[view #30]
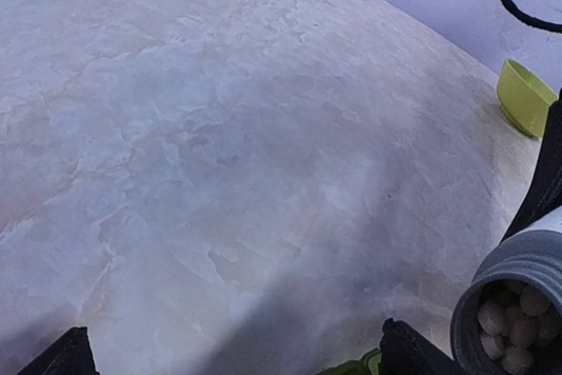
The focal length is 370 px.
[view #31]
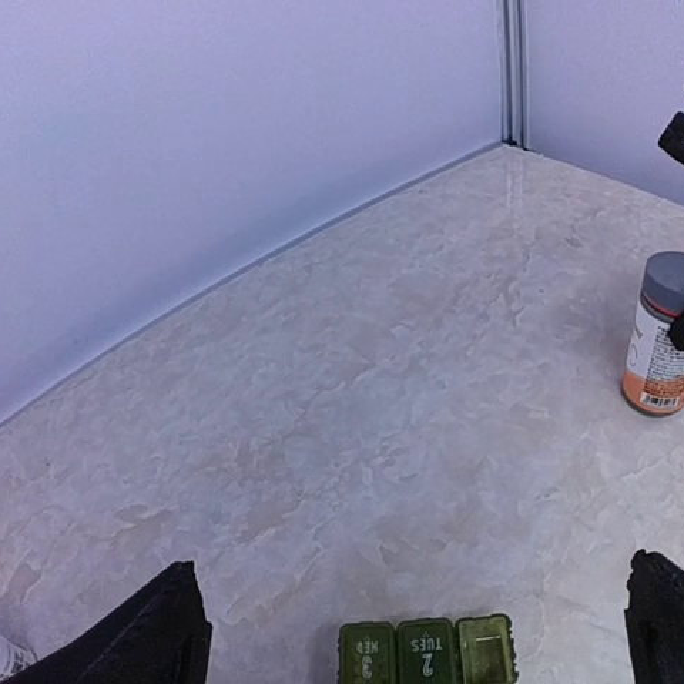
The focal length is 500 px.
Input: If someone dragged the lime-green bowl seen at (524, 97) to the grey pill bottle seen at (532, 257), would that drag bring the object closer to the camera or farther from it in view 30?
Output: closer
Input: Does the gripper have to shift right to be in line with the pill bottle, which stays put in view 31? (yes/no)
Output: Yes
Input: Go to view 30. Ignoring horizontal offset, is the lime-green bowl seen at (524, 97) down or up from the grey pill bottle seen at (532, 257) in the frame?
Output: up
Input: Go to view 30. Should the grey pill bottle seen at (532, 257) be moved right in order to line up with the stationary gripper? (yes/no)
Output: No
